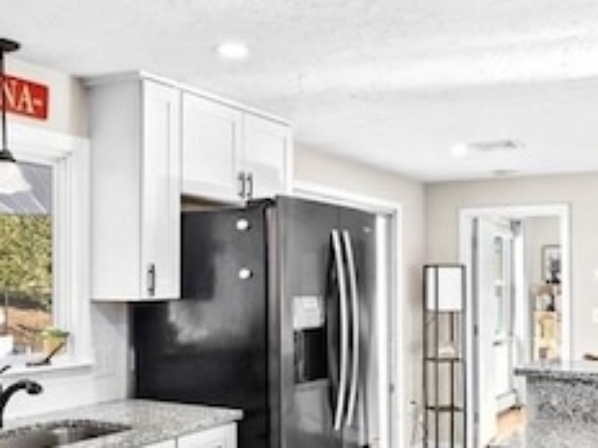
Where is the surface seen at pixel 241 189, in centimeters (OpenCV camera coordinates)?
(-29, -17, 405)

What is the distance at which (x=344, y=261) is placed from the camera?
3.71 metres

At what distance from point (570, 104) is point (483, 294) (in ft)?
9.94

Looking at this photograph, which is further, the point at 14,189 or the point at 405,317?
the point at 405,317

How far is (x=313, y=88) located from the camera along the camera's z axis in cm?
377

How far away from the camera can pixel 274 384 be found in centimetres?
328

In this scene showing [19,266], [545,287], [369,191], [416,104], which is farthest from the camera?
[545,287]

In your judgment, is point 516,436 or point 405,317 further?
point 405,317

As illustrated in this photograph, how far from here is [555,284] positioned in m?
9.33

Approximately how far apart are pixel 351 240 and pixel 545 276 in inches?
246

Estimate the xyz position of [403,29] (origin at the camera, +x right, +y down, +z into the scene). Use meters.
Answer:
(0.38, -0.70, 2.96)

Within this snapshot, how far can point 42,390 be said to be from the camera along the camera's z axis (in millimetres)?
3154

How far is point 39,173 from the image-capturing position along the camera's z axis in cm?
352

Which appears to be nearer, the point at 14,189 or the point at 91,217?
the point at 14,189

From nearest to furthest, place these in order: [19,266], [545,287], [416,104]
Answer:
[19,266] < [416,104] < [545,287]

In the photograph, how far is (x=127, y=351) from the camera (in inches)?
147

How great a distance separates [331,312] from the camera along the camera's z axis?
11.8ft

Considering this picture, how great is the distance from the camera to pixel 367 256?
396cm

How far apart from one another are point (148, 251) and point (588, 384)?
1.86 meters

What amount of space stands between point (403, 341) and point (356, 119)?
246cm

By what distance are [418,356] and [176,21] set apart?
4389mm

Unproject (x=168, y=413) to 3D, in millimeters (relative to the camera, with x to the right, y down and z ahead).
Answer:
(-549, 804, 3342)

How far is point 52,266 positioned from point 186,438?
101cm
